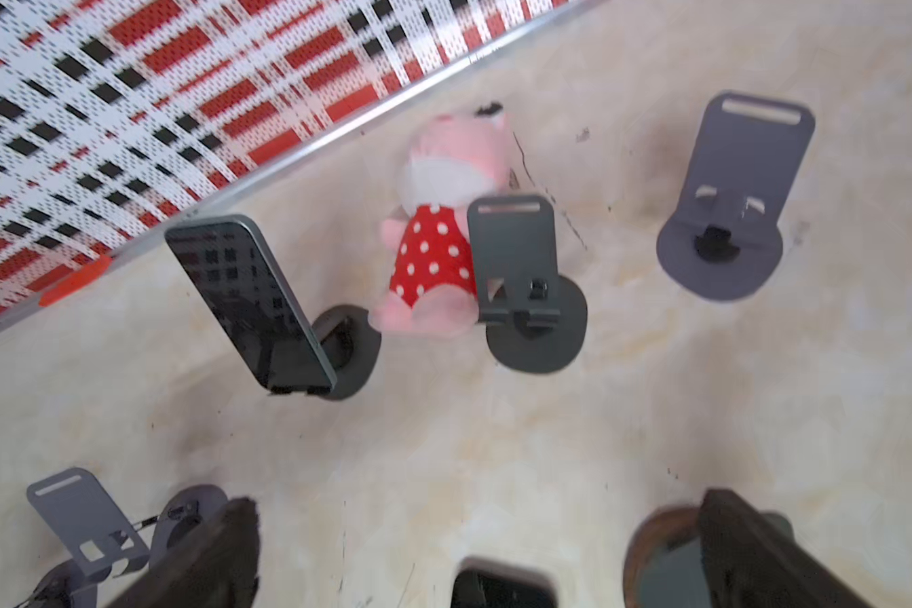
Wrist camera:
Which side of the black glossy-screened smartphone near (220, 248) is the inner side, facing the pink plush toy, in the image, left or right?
right

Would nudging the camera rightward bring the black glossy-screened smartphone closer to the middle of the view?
no

